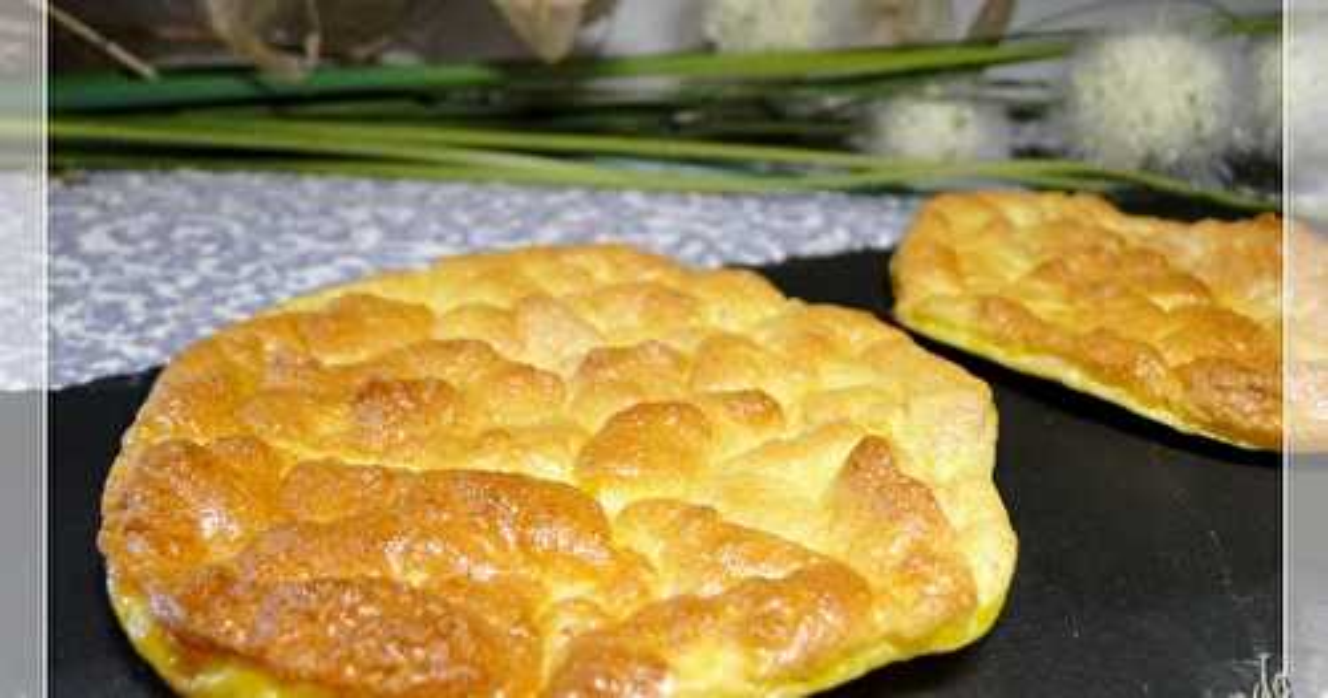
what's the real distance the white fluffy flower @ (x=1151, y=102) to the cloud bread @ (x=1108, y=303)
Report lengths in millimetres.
97 mm.

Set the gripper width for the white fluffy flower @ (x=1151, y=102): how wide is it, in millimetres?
38 mm.

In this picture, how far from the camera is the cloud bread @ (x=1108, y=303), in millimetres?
449 mm.

